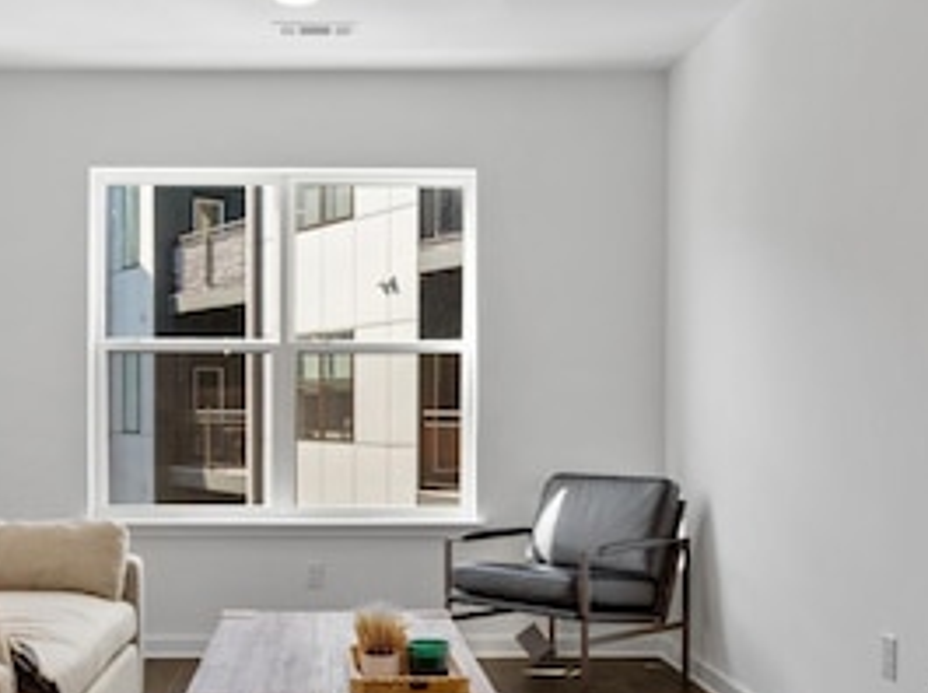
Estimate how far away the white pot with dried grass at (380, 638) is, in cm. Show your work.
Opposite edges: (380, 607), (380, 678)
Actual size ≈ 17.4 cm
Size in pixels = 678 − 607 = 71 px
Focal length ≈ 1440 px
Distance from the camera = focal length × actual size / size in pixels = 1440 × 17.4 / 71 = 352.9 cm
